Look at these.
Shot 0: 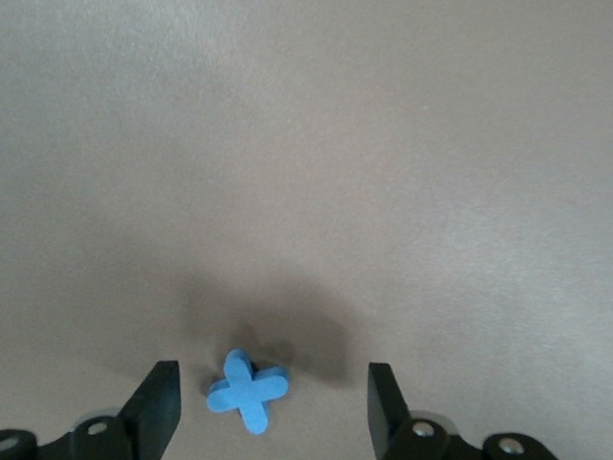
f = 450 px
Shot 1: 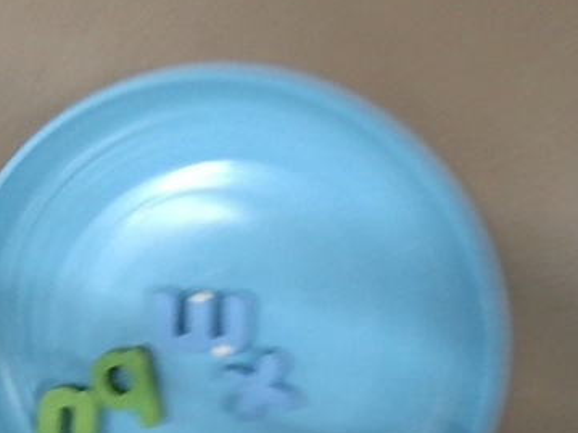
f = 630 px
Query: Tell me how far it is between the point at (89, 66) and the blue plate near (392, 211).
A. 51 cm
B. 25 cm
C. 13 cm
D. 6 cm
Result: C.
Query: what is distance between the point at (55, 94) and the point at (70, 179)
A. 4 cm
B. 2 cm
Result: A.
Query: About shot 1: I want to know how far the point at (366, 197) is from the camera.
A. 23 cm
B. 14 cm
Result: A.
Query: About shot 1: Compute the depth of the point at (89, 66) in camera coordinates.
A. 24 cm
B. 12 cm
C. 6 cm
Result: A.
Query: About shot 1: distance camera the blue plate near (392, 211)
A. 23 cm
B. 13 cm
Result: A.
